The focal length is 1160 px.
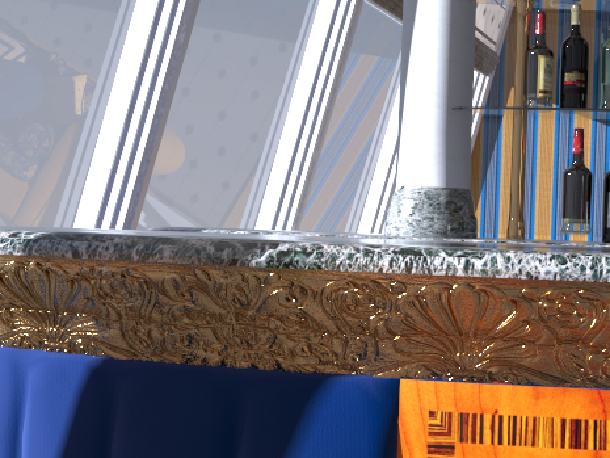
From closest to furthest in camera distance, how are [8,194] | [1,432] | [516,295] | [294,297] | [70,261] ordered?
1. [516,295]
2. [294,297]
3. [70,261]
4. [1,432]
5. [8,194]

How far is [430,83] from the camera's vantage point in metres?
2.71

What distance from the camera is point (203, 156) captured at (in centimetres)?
2704

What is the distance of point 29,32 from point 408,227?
77.2 feet

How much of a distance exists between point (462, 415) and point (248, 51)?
86.8ft

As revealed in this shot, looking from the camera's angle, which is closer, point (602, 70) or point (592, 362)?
point (592, 362)

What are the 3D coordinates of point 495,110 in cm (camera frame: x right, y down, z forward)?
(43, -27, 261)

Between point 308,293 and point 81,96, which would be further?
point 81,96

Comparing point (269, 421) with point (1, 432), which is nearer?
point (269, 421)

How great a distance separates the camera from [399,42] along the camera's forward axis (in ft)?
95.9

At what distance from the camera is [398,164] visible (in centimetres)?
278

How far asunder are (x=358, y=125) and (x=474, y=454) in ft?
90.8

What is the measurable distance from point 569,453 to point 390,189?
5399 mm

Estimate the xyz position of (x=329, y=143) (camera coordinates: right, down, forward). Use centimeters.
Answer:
(62, -209, 2859)

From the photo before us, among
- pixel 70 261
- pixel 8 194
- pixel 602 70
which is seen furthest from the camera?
pixel 8 194

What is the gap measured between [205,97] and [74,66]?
302 cm

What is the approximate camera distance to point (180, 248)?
148 centimetres

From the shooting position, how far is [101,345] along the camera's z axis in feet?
5.28

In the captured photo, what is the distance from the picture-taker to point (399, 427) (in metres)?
1.45

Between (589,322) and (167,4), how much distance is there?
2810mm

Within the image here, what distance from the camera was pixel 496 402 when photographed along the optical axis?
1.42 metres

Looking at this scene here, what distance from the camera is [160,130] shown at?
398 cm

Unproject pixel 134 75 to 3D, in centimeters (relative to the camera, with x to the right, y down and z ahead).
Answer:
(-56, -51, 394)
